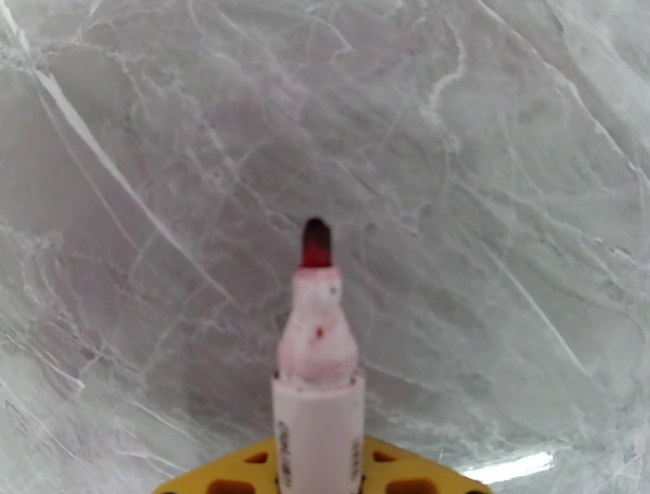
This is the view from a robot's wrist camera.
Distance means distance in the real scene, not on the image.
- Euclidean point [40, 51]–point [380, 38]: 0.143 m.
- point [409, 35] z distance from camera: 0.112 m.
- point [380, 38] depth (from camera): 0.112 m.
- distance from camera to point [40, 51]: 0.115 m.
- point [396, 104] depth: 0.112 m.
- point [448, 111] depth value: 0.111 m.
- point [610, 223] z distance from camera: 0.110 m.
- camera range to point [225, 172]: 0.112 m.
